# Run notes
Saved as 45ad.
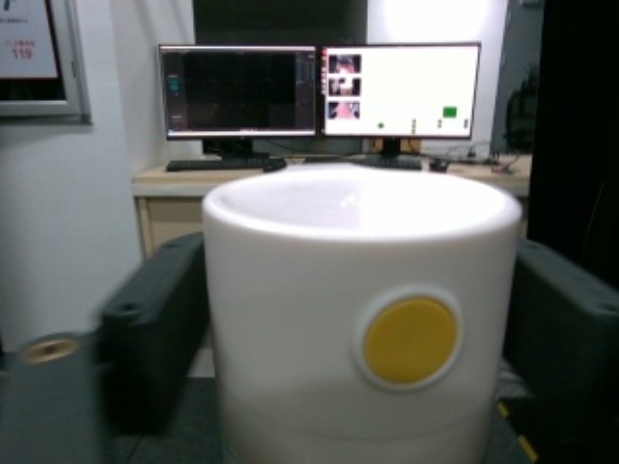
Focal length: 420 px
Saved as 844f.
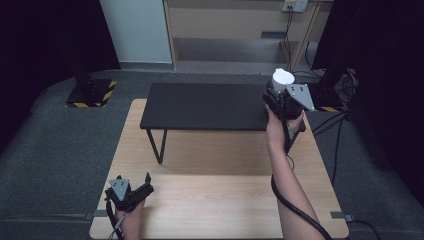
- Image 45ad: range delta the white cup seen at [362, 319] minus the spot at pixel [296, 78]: -1572 mm
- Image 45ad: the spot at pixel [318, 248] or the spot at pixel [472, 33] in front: the spot at pixel [318, 248]
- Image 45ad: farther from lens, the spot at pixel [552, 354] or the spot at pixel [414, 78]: the spot at pixel [414, 78]
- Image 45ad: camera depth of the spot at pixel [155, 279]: 77 mm
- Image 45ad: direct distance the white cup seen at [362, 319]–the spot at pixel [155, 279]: 40 mm
